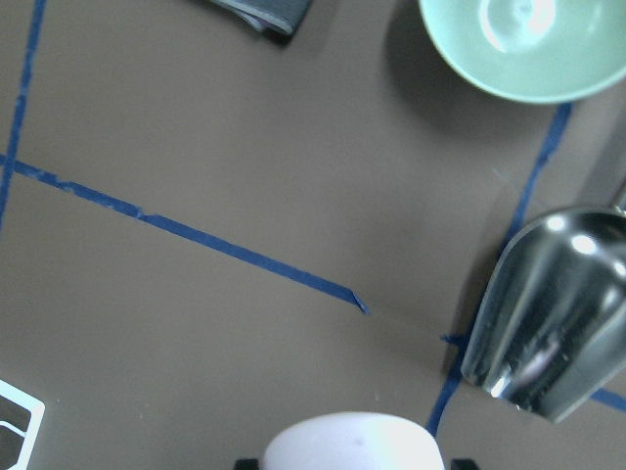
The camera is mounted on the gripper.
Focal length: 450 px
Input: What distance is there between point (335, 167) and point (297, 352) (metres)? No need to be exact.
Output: Estimated: 0.14 m.
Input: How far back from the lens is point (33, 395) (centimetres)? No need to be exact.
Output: I'd say 40 cm.
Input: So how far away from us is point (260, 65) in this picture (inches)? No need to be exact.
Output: Point (260, 65) sits about 13 in away.
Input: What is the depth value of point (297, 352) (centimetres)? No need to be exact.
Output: Close to 35 cm.
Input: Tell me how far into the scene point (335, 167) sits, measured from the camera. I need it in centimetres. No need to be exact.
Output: Around 33 cm.
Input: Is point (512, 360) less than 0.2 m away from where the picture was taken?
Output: Nope.
